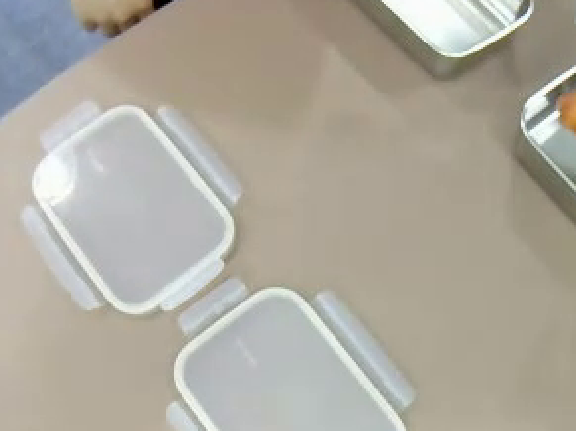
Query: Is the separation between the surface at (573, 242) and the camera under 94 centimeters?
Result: Yep.
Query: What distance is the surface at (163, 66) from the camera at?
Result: About 70.0 centimeters from the camera.
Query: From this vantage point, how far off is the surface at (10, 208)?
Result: Depth: 65.0 centimeters.
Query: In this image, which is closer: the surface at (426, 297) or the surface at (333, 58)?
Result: Going with the surface at (426, 297).
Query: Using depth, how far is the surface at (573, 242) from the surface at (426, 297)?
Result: They're about 15.1 centimeters apart.
